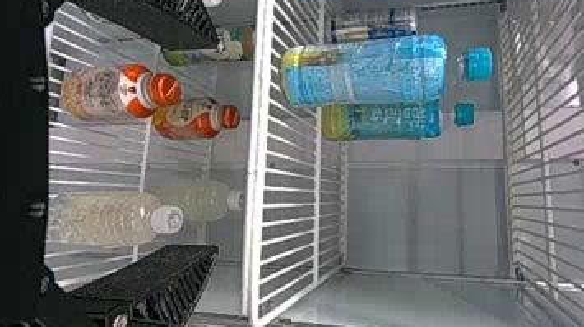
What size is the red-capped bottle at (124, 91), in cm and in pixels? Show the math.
Real size ~ 14.2 cm
Endpoints: (61, 95), (179, 88)
Size in the image = sqrt((179 - 61)**2 + (95 - 88)**2) = 118 px
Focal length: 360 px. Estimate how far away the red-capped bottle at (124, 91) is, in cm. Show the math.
Distance = focal length * real size / size in the image = 360 * 14.2 / 118 = 43.3 cm
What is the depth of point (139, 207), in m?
0.397
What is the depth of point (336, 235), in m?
0.597
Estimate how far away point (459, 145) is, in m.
0.608
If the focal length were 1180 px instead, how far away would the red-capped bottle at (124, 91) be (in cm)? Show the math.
Distance = focal length * real size / size in the image = 1180 * 14.2 / 118 = 142.0 cm
